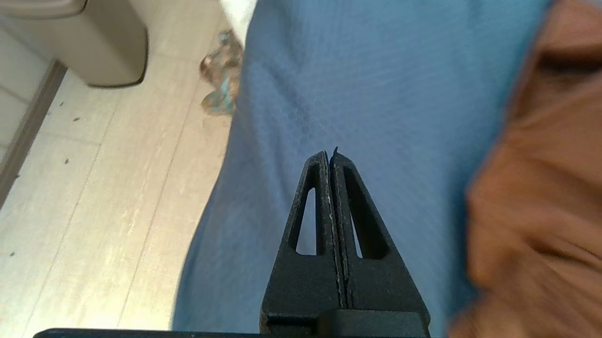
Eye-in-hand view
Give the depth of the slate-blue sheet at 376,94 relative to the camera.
Depth: 209 mm.

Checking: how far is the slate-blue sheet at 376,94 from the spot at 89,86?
1056 mm

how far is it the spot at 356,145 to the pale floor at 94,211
I get 897 mm.

